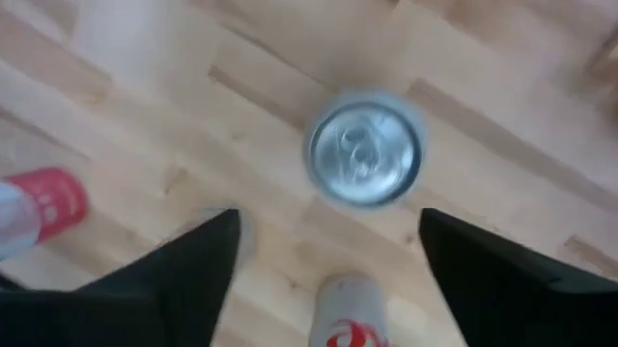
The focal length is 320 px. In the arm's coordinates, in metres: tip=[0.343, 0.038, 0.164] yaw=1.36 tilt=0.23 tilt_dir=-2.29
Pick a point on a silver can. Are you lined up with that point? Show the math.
Silver can: at (365, 136)
Spot straight below the gripper: (349, 186)
Offset right in the picture ≈ 0.007 m
Offset up in the picture ≈ 0.025 m
Picture right, in the arm's axes = (cos(yaw), sin(yaw)) = (cos(1.36), sin(1.36)) = (0.209, 0.978)
Picture up, in the arm's axes = (-sin(yaw), cos(yaw)) = (-0.978, 0.209)
Move = offset right × picture right + offset up × picture up = 0.007 × (0.209, 0.978) + 0.025 × (-0.978, 0.209) = (-0.023, 0.012) m
Target = tip + move = (0.343, 0.038) + (-0.023, 0.012) = (0.320, 0.050) m
Distance to move = √((-0.023)² + 0.012²) = 0.026 m
Lined up (within 0.02 m)? 0.026 ≥ 0.02, so no
